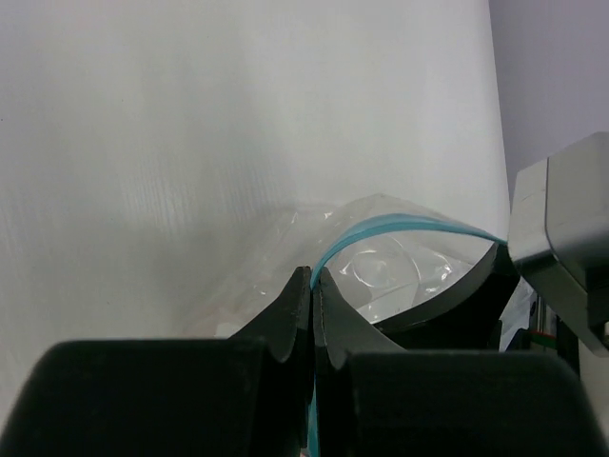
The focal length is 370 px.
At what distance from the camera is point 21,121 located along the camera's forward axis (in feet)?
0.557

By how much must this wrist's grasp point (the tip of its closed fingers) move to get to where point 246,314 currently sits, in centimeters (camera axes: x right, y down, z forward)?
(-4.4, 4.0, 10.6)

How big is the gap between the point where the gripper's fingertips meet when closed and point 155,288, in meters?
0.108

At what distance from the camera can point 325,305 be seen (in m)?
0.103

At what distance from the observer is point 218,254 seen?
0.237m

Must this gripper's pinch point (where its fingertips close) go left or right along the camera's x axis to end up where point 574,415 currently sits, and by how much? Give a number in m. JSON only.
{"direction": "right", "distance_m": 0.021}

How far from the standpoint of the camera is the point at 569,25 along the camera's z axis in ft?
1.668

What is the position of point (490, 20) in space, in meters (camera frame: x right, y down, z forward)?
(0.280, -0.323, 0.568)

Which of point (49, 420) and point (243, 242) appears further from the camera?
point (243, 242)

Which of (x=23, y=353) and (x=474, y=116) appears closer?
(x=23, y=353)

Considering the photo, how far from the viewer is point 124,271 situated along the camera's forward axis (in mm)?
199

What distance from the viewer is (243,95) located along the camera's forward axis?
25.1 centimetres

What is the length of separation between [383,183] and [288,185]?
117 millimetres

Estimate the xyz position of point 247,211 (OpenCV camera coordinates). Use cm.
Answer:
(-4.2, -1.2, 25.2)

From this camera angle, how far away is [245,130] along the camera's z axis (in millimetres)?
253

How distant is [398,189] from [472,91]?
22.9cm

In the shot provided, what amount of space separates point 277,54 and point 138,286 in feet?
0.614

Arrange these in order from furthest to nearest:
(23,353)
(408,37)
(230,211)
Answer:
(408,37), (230,211), (23,353)

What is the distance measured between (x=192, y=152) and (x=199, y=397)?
21.4 cm

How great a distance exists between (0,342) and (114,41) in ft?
0.519

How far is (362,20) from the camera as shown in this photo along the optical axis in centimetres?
33.8

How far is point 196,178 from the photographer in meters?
0.228

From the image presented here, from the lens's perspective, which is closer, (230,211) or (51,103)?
(51,103)

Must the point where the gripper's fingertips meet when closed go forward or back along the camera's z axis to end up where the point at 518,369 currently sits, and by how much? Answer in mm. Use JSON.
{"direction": "back", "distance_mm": 117}

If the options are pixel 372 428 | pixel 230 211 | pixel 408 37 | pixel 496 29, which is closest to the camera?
pixel 372 428

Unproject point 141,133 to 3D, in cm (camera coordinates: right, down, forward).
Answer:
(-9.4, -5.3, 20.6)

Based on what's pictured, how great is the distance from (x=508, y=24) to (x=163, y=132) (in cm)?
57.4
